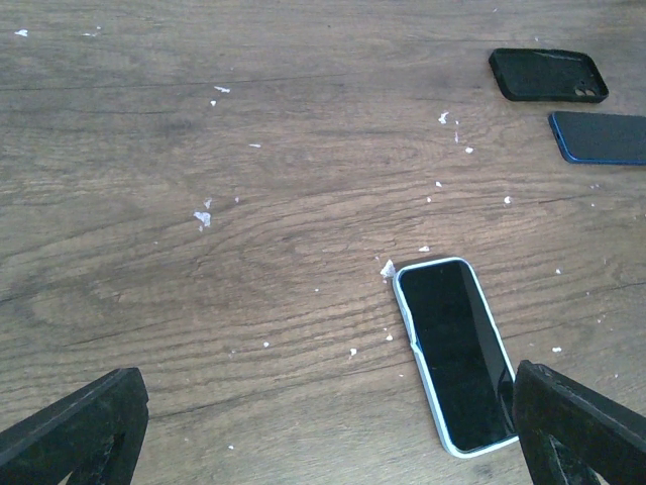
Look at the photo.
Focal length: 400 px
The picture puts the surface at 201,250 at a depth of 31.7 centimeters.
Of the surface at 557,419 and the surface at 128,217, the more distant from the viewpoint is the surface at 128,217.
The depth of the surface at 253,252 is 32.6 centimeters.
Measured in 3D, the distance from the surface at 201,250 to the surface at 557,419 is 28.3 centimeters.
